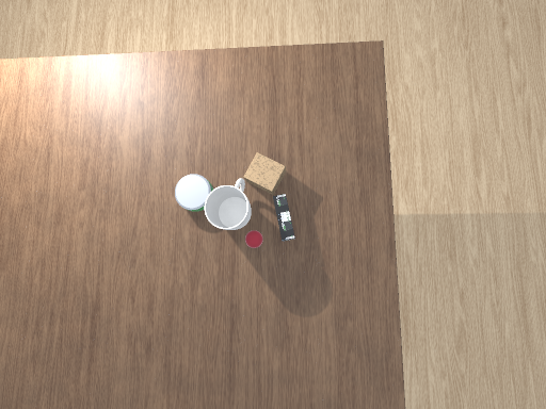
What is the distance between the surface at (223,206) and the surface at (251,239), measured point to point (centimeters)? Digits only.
11.4

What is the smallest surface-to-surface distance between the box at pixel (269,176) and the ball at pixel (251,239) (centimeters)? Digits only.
9.2

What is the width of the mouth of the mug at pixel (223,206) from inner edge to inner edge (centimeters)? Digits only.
8.8

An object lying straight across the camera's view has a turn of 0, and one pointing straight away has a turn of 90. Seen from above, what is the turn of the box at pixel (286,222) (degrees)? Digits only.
78

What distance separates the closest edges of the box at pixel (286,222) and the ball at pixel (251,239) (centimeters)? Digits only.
4.1

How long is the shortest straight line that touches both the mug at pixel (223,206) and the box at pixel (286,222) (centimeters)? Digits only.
5.3

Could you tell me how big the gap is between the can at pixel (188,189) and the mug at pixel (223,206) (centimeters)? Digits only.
1.7

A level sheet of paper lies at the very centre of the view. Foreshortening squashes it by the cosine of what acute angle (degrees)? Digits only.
10

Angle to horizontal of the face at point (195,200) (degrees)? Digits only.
1

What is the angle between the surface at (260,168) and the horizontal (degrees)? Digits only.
0

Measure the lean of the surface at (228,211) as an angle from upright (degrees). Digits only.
90

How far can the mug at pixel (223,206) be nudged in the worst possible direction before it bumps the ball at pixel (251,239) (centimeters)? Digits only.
1.8

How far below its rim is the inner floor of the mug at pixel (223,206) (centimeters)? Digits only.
9.1

